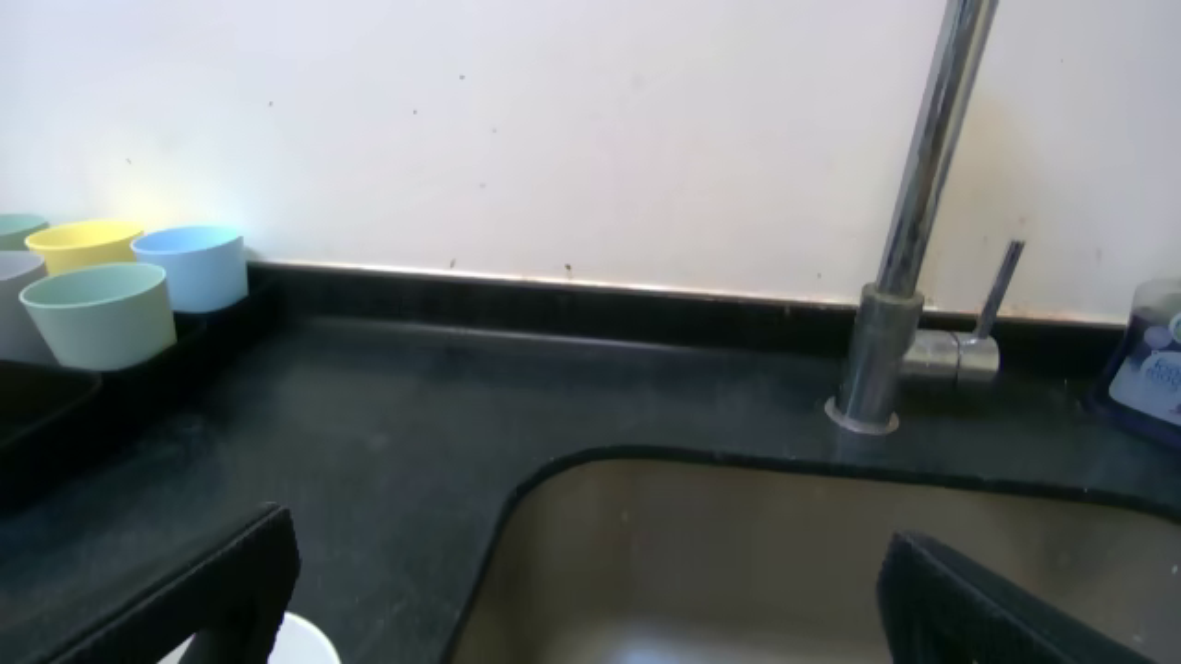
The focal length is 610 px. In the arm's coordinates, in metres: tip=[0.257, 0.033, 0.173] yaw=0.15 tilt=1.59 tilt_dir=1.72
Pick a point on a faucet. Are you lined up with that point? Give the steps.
Faucet: pixel (899, 351)
Where the gripper would land if lowered vertically: below the picture
Offset right in the picture ≈ 0.181 m
Offset up in the picture ≈ 0.252 m
Picture right, in the arm's axes = (cos(yaw), sin(yaw)) = (cos(0.15), sin(0.15)) = (0.989, 0.149)
Picture up, in the arm's axes = (-sin(yaw), cos(yaw)) = (-0.149, 0.989)
Move = offset right * picture right + offset up * picture up = 0.181 * (0.989, 0.149) + 0.252 * (-0.149, 0.989) = (0.141, 0.276) m
New position = tip + move = (0.257, 0.033) + (0.141, 0.276) = (0.398, 0.309) m
Length of the move = sqrt(0.141^2 + 0.276^2) = 0.310 m
Lined up (within 0.02 m)? 0.310 >= 0.02, so no
